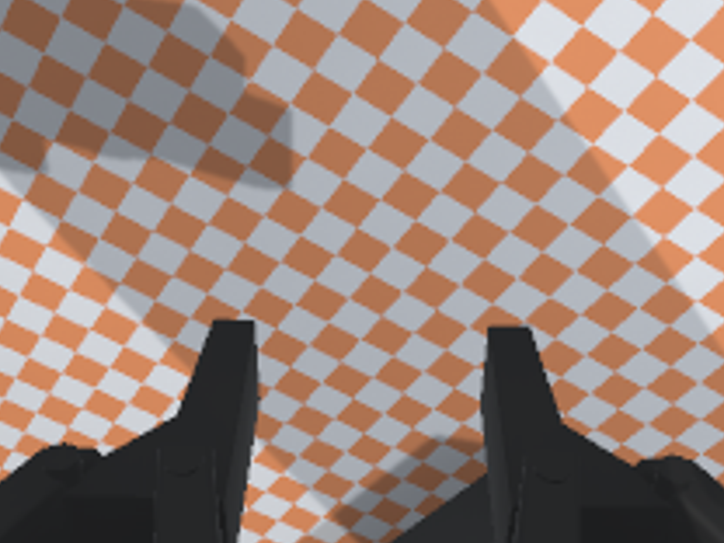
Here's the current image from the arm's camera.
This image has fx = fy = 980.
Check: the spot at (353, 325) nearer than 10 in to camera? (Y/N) Y
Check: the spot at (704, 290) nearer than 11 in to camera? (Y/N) Y
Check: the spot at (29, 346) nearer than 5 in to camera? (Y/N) N
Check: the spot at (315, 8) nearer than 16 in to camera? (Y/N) Y
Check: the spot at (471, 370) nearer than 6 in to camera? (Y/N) N
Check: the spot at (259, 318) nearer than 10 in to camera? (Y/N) Y
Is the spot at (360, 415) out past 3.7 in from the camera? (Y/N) Y
